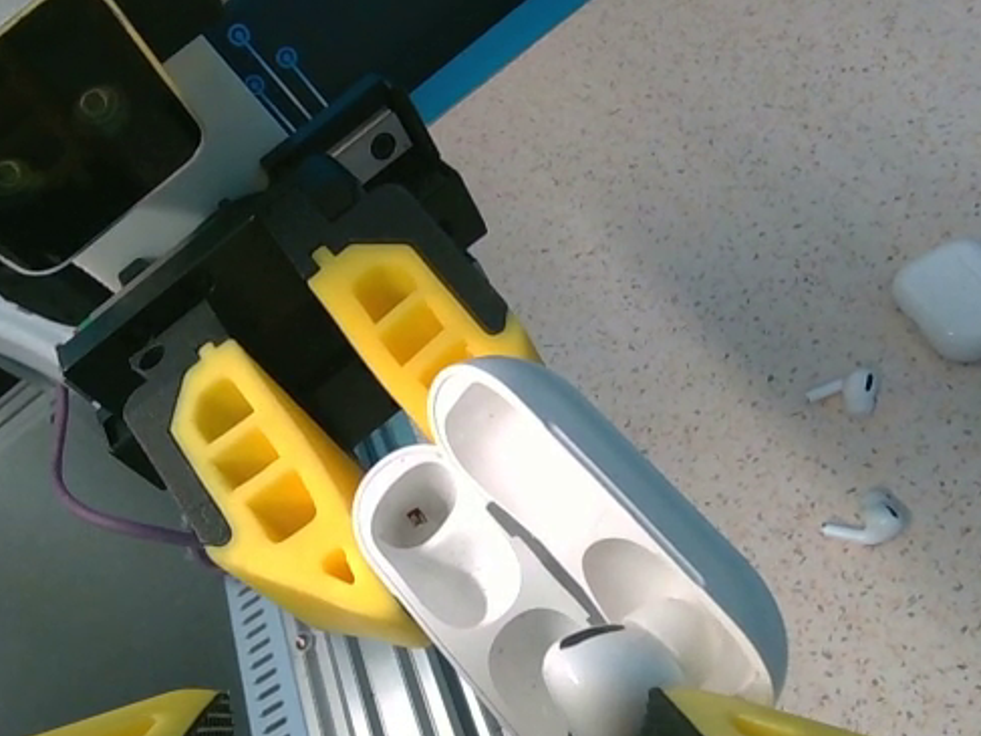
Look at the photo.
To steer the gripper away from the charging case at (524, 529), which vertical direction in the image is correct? Down
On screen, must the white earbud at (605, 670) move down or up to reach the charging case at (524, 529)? Up
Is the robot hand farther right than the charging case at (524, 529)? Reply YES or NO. NO
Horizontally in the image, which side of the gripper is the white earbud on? Right
